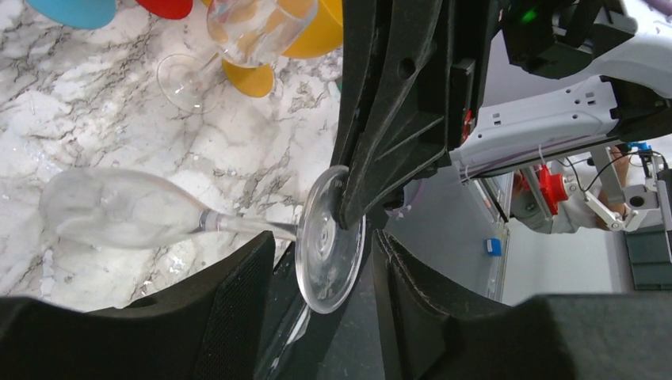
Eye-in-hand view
The camera's distance to the point at 527,283 comes out to 2247 millimetres.
In the real scene, the point at 451,264 and the point at 292,248 are separated by 418 millimetres, point to point.
The 3D distance between the point at 527,283 and the point at 616,257 comes to 525 millimetres.
The direct distance between the point at 105,44 and the point at 399,256 works out to 363 millimetres.
From the viewpoint of this photo, the point at 359,24 is 157 millimetres away.
The range from the camera to the point at 616,257 is 2079 millimetres.
Of the point at 399,256 and the point at 105,44, the one in front from the camera's view is the point at 399,256.
